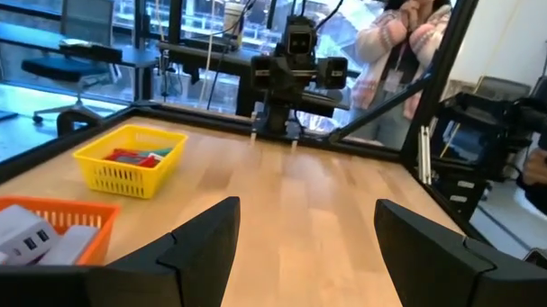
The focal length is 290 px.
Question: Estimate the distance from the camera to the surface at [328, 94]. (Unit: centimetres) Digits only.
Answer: 110.3

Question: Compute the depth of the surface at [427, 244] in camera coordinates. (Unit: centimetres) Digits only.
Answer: 7.2

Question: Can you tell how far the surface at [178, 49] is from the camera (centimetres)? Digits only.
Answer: 114.1

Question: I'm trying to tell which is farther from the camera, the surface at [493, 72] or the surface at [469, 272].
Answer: surface at [493, 72]

